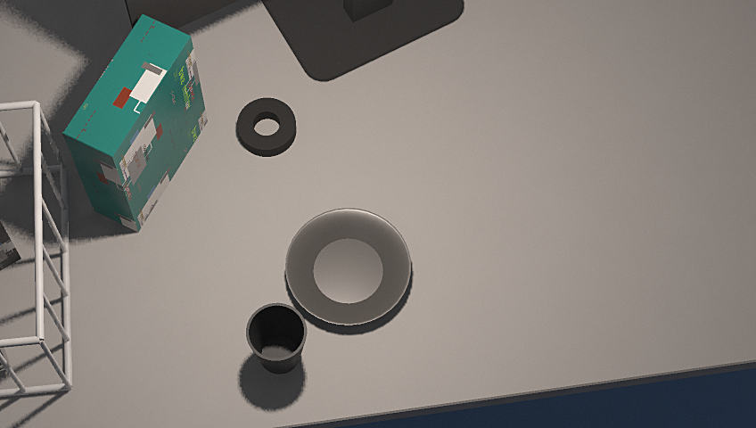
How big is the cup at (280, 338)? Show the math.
Physical size ≈ 7.2 cm
Edges: (260, 307), (297, 363)
Size in the image = √((297 - 260)² + (363 - 307)²) = 67 px
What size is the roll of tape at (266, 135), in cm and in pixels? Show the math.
Physical size ≈ 7.3 cm
Edges: (266, 98), (266, 156)
Size in the image = 156 - 98 = 58 px
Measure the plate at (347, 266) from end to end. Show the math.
Physical size ≈ 14.1 cm
Edges: (305, 309), (390, 224)
Size in the image = √((390 - 305)² + (309 - 224)²) = 120 px
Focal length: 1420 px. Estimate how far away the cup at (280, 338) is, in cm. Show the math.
Depth = focal length × physical size / size in the image = 1420 × 7.2 / 67 = 152.6 cm
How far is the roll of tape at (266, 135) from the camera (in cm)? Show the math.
Depth = focal length × physical size / size in the image = 1420 × 7.3 / 58 = 178.7 cm
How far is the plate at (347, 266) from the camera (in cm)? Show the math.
Depth = focal length × physical size / size in the image = 1420 × 14.1 / 120 = 166.8 cm
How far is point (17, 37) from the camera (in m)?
1.74
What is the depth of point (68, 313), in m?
1.59
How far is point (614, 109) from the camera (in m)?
1.72
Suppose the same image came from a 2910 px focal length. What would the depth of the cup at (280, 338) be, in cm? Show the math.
Depth = focal length × physical size / size in the image = 2910 × 7.2 / 67 = 312.7 cm
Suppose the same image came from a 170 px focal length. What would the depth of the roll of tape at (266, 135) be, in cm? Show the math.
Depth = focal length × physical size / size in the image = 170 × 7.3 / 58 = 21.4 cm
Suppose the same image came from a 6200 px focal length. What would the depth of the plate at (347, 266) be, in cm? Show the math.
Depth = focal length × physical size / size in the image = 6200 × 14.1 / 120 = 728.5 cm
